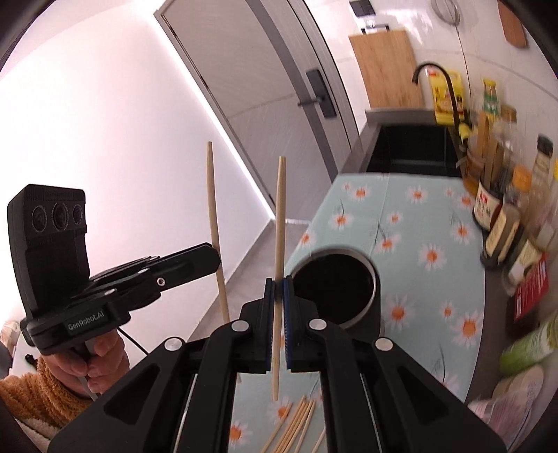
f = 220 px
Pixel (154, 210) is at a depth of 1.19 m.
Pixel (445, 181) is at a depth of 0.42 m.
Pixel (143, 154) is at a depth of 1.06 m.
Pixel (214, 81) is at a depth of 1.10 m.
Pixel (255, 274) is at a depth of 1.72 m.
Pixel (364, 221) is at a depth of 0.46 m.
